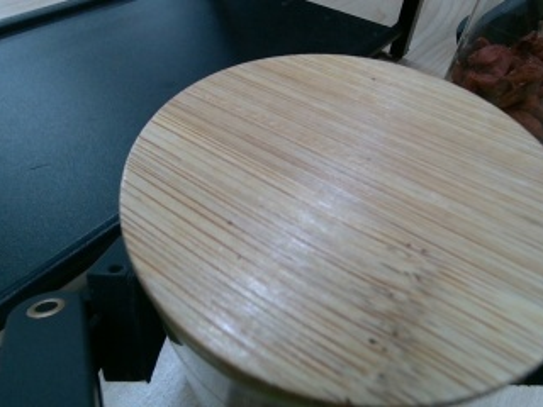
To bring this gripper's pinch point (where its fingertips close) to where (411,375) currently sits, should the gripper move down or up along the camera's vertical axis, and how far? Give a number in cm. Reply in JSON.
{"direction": "down", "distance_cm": 1.6}

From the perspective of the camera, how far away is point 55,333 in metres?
0.064

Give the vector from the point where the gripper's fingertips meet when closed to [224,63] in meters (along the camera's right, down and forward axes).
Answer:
(-0.039, -0.092, 0.108)

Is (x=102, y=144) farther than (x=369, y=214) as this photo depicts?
Yes

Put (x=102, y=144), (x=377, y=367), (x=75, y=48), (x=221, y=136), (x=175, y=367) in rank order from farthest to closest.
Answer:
(x=75, y=48) > (x=102, y=144) > (x=175, y=367) > (x=221, y=136) > (x=377, y=367)

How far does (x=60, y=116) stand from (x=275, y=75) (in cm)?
14.0

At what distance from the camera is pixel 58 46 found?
23.0 centimetres

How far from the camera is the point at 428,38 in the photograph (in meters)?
0.289

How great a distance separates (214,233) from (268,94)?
0.043m

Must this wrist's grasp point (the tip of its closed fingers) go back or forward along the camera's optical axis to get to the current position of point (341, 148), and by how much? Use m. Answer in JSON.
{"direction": "back", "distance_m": 0.034}

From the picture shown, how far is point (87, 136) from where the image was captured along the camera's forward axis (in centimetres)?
17.7

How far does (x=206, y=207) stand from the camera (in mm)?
70

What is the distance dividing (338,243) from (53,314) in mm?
54

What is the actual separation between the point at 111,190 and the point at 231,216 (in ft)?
0.351

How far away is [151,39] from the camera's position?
239mm

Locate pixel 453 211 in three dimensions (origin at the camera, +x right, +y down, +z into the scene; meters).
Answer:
(0.035, 0.001, 0.069)

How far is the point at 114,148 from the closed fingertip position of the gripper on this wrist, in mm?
108

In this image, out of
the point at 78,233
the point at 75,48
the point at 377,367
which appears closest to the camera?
the point at 377,367

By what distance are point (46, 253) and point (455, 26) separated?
0.336m

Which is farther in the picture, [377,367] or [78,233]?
[78,233]

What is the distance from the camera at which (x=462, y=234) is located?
66mm

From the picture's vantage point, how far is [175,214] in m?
0.069

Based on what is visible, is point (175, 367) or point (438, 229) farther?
point (175, 367)

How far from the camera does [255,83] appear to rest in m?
0.095

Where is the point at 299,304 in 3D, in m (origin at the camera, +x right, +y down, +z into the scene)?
(0.004, 0.016, 0.057)

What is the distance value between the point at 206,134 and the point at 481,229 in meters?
0.059

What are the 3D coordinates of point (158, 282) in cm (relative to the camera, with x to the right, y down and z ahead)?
(-1.9, 1.3, 6.1)
